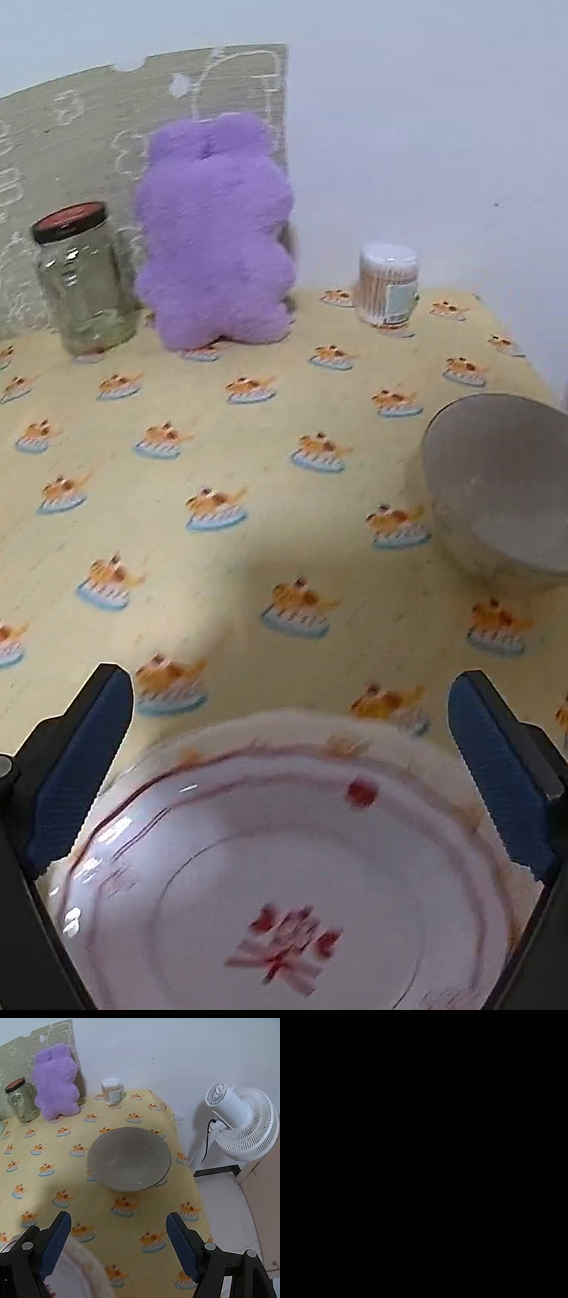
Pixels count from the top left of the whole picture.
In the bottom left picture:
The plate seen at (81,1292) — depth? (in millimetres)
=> 133 millimetres or so.
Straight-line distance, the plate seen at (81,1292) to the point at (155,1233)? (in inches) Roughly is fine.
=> Roughly 6 inches in a straight line.
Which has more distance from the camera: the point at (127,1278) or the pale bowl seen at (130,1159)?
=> The pale bowl seen at (130,1159) is further away.
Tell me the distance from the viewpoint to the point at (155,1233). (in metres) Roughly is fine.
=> Roughly 0.23 metres from the viewpoint.
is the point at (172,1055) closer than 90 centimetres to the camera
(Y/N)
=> Y
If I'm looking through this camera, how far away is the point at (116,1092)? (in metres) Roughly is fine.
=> About 0.41 metres from the camera.
